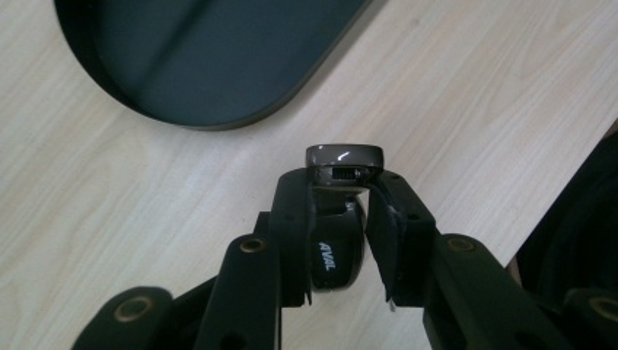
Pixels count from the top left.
Checking: how far is point [405, 108] from my camera right now, in m? Number only.
Answer:
0.210
Guess how far point [403, 19] is from the lens. Report lengths in m. Number only.
Answer:
0.209
How far from the camera would you say point [56, 295] is, in m? Number only.
Answer:
0.201
